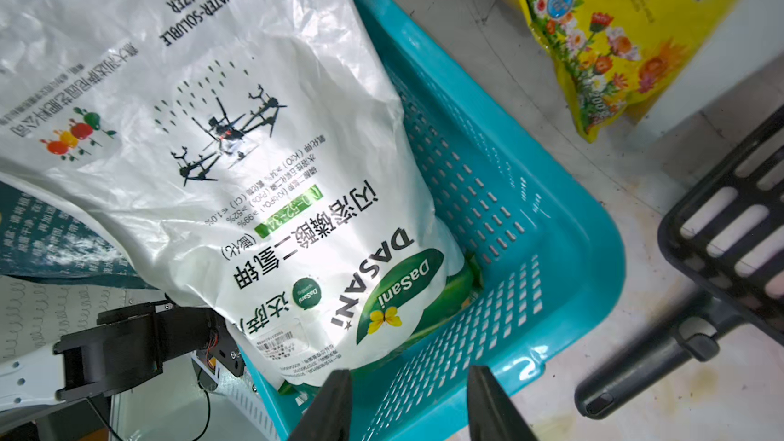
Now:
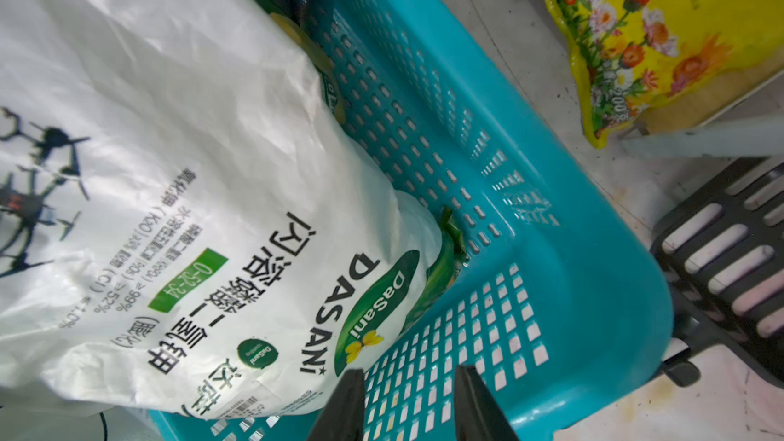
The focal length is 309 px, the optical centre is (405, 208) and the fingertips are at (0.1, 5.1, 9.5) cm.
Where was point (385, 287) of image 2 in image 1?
[413, 268]
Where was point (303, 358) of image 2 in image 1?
[338, 305]
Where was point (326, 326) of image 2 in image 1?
[364, 278]
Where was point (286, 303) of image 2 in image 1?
[344, 246]
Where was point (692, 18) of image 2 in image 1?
[649, 29]
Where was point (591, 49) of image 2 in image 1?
[571, 64]
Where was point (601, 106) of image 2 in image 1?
[585, 107]
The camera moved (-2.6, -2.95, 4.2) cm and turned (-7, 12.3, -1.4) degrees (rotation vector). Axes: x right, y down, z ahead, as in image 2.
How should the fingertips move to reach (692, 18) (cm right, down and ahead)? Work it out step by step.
Same point in image 1: (649, 29)
Lens distortion: small
Corrected for the turn = (649, 29) rotated by (7, -12.3, 1.4) degrees = (573, 9)
Shift in x = 573 - 692 = -119 px
Pixels from centre = 573 - 405 = 168 px
Depth = (focal length · move right - pixels from centre · move ahead) / shift = (309 · (-2.6) - 168 · 4.2) / (-119) = (-803.4 - 705.6) / (-119) = -1509 / (-119) = 12.7 cm
Right of the camera ≈ 11.8 cm
Down from the camera ≈ -7.3 cm
From the fingertips = (right, down, depth) - fingertips = (11.8, -7.3, 12.7) - (0.1, 5.1, 9.5) = (11.7, -12.4, 3.2) cm
Would closing now pinch that exact spot? no
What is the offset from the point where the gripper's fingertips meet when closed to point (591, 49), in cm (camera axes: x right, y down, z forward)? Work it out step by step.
Same point in image 1: (571, 64)
Lens distortion: small
Corrected for the turn = (571, 64) rotated by (7, -12.3, 1.4) degrees = (504, 34)
Shift in x = 504 - 591 = -87 px
Pixels from centre = 504 - 405 = 99 px
Depth = (focal length · move right - pixels from centre · move ahead) / shift = (309 · (-2.6) - 99 · 4.2) / (-87) = (-803.4 - 415.8) / (-87) = -1219.2 / (-87) = 14.0 cm
Right of the camera ≈ 8.5 cm
Down from the camera ≈ -6.7 cm
From the fingertips = (right, down, depth) - fingertips = (8.5, -6.7, 14.0) - (0.1, 5.1, 9.5) = (8.4, -11.8, 4.5) cm
Would closing now pinch that exact spot? no
